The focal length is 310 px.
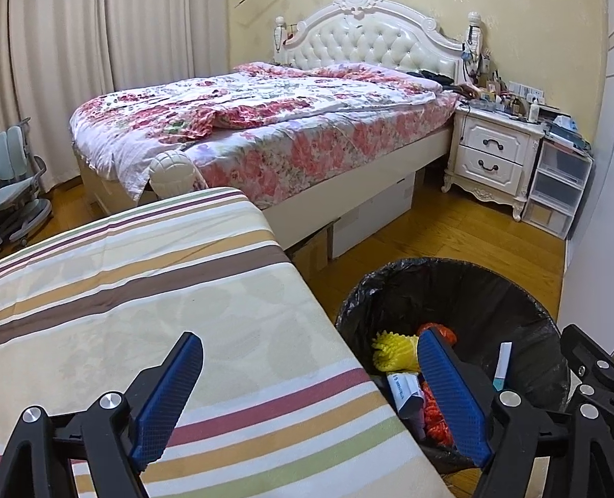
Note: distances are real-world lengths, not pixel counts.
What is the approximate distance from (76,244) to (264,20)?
3.213 m

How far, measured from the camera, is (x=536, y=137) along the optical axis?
1.233 metres

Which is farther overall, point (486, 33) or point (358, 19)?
point (358, 19)

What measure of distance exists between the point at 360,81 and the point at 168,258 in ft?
5.526

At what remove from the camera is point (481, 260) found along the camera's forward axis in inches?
49.22

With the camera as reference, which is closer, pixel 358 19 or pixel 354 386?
pixel 354 386

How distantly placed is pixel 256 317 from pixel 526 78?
2.169 metres

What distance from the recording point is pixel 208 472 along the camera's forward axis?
13.0 centimetres

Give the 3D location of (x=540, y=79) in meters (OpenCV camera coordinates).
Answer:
(1.462, -1.077, 1.327)

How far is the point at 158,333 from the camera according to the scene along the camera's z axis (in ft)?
0.686

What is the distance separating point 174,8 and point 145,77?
2.423 ft

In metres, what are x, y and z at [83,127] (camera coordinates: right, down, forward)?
(-1.049, -0.576, 1.112)

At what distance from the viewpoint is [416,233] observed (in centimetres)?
143.6

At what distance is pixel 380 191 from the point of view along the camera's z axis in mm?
1252

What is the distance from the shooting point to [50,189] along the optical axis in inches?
79.45

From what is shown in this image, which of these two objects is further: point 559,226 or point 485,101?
point 485,101

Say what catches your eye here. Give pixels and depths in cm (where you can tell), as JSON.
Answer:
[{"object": "bin", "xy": [530, 313], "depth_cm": 31.1}, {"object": "striped table", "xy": [111, 319], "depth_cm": 21.7}, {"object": "floral cover", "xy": [284, 126], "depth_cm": 77.7}, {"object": "desk chair", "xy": [15, 186]}]

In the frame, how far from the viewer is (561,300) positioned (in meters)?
0.980
